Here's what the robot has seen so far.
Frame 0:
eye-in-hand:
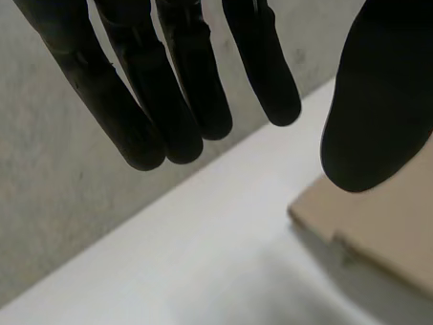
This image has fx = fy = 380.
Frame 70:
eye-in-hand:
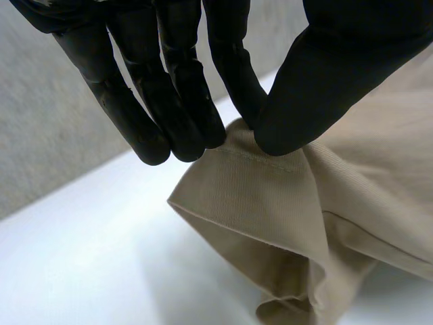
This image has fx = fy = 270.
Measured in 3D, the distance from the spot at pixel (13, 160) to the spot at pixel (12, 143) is 3.8 cm.
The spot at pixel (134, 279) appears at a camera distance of 33.5 cm.
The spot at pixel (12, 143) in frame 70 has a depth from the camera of 52.5 cm.
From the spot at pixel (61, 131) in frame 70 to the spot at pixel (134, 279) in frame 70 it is 38.9 cm.
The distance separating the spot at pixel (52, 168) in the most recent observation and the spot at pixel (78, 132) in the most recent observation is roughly 10.1 cm.
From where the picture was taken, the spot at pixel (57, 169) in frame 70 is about 59.1 cm away.
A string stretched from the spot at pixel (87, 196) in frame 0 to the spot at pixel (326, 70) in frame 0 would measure 47.4 cm.
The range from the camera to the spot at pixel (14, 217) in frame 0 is 56.3 cm.
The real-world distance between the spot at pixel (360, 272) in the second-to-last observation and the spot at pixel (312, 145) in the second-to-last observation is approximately 24.4 cm.
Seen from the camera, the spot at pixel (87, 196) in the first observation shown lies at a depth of 59.5 cm.
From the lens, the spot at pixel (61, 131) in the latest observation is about 56.4 cm away.
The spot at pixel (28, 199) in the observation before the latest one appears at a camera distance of 56.3 cm.
